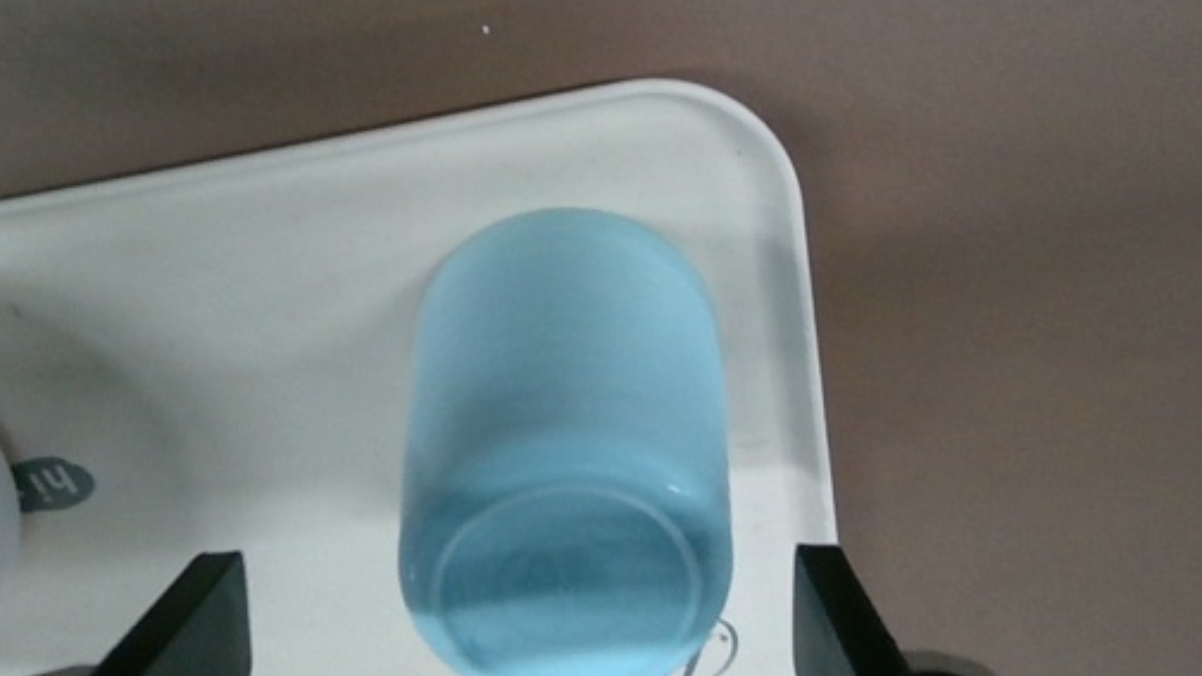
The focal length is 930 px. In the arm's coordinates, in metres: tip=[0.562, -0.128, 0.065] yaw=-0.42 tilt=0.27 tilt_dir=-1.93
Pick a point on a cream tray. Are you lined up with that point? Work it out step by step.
Cream tray: at (289, 277)
Going straight down, the gripper lands at: (525, 566)
Offset right in the picture ≈ -0.059 m
Offset up in the picture ≈ 0.025 m
Picture right, in the arm's axes = (cos(yaw), sin(yaw)) = (cos(-0.42), sin(-0.42)) = (0.913, -0.408)
Picture up, in the arm's axes = (-sin(yaw), cos(yaw)) = (0.408, 0.913)
Move = offset right × picture right + offset up × picture up = -0.059 × (0.913, -0.408) + 0.025 × (0.408, 0.913) = (-0.044, 0.047) m
New position = tip + move = (0.562, -0.128) + (-0.044, 0.047) = (0.518, -0.081) m
Distance to move = √((-0.044)² + 0.047²) = 0.064 m
Lined up (within 0.02 m)? 0.064 ≥ 0.02, so no
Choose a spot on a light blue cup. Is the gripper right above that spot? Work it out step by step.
Light blue cup: at (572, 455)
Going straight down, the gripper lands at: (525, 566)
Offset right in the picture ≈ 0.008 m
Offset up in the picture ≈ 0.028 m
Picture right, in the arm's axes = (cos(yaw), sin(yaw)) = (cos(-0.42), sin(-0.42)) = (0.913, -0.408)
Picture up, in the arm's axes = (-sin(yaw), cos(yaw)) = (0.408, 0.913)
Move = offset right × picture right + offset up × picture up = 0.008 × (0.913, -0.408) + 0.028 × (0.408, 0.913) = (0.019, 0.022) m
New position = tip + move = (0.562, -0.128) + (0.019, 0.022) = (0.581, -0.106) m
Distance to move = √(0.019² + 0.022²) = 0.029 m
Lined up (within 0.02 m)? 0.029 ≥ 0.02, so no
